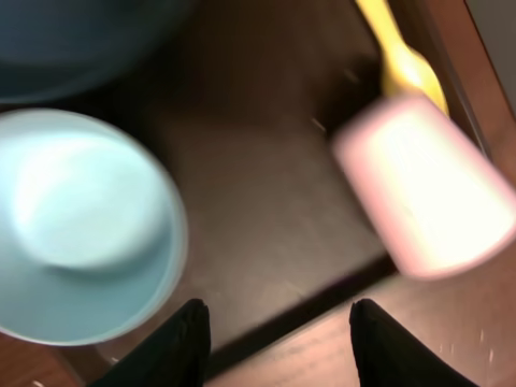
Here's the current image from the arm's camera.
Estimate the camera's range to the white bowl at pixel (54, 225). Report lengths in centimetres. 20.5 centimetres
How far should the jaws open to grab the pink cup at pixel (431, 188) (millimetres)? 68 millimetres
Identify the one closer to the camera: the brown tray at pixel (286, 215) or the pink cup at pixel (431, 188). the pink cup
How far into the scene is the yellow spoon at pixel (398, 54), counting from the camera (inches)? 8.3 inches
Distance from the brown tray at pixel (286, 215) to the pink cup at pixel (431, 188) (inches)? 3.6 inches
